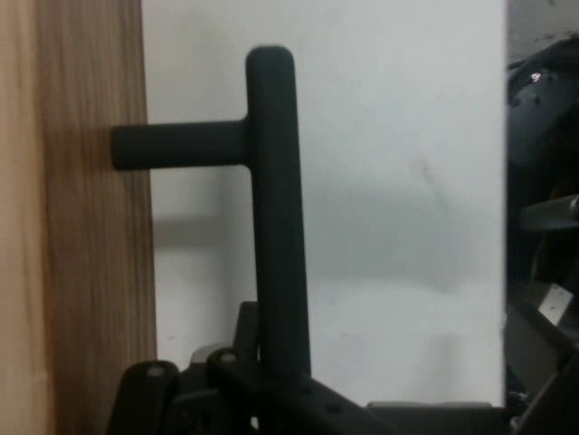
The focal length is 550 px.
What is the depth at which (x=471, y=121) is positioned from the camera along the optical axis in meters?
0.301

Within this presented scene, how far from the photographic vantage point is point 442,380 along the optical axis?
31.1 cm

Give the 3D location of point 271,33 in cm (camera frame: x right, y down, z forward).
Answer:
(-0.9, -9.4, 28.2)

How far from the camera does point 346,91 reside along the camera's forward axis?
11.40 inches

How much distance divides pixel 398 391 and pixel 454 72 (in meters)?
0.177

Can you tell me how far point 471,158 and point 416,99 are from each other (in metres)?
0.046

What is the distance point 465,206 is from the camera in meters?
0.305

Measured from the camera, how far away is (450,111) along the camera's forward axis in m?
0.298

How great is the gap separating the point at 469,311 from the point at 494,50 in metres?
0.145

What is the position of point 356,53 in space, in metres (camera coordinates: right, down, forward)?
(0.035, -0.086, 0.289)

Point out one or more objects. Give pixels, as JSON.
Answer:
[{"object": "handle bar", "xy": [271, 180]}]

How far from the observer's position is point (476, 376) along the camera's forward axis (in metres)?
0.314

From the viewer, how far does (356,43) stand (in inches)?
11.37

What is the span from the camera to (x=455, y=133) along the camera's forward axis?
30.0 cm

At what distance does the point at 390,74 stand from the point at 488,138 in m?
0.066
